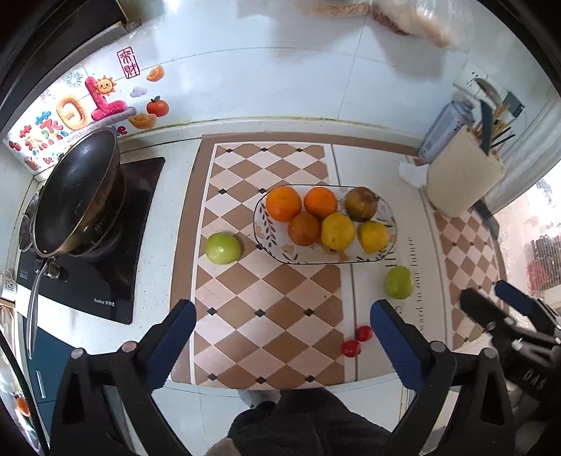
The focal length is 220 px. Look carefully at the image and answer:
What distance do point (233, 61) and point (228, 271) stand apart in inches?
16.43

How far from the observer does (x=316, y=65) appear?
0.33m

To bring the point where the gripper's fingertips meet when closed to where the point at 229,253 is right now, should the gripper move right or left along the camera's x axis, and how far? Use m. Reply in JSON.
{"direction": "left", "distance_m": 0.086}

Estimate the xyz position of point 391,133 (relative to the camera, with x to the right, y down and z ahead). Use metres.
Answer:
(0.301, -0.289, 0.485)

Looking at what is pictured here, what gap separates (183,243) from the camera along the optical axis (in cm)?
38.7

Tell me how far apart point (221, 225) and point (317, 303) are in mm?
231

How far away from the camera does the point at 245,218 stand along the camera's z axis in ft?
1.35

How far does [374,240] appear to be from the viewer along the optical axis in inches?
13.60

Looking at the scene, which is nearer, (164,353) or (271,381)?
(164,353)

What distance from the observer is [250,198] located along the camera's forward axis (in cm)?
42.9

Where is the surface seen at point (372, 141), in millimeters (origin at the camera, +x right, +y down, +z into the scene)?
(251, -266, 513)

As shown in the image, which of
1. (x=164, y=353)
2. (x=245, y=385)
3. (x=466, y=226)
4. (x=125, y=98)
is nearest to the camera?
(x=164, y=353)

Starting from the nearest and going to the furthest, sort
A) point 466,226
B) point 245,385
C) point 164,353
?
point 164,353
point 245,385
point 466,226

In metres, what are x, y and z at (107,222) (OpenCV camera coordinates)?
(-0.351, -0.032, 0.325)

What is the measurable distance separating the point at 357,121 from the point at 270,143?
23.6 cm

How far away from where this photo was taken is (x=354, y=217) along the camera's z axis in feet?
1.25

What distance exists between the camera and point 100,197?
263 mm

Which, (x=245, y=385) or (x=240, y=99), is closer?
(x=245, y=385)

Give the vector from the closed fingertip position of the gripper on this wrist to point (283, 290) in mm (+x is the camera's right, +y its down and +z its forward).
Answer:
(2, 56, 234)

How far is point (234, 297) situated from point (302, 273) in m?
0.13

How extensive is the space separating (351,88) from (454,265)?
0.48 m

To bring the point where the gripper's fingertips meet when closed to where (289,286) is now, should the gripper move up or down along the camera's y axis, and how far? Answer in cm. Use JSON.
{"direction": "down", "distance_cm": 4.9}

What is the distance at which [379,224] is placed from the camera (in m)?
0.35

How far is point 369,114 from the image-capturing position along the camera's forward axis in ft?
1.46

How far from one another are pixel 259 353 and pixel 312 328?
0.10 meters

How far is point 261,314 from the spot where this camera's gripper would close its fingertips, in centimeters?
24.0

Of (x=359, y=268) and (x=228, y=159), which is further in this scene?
(x=228, y=159)
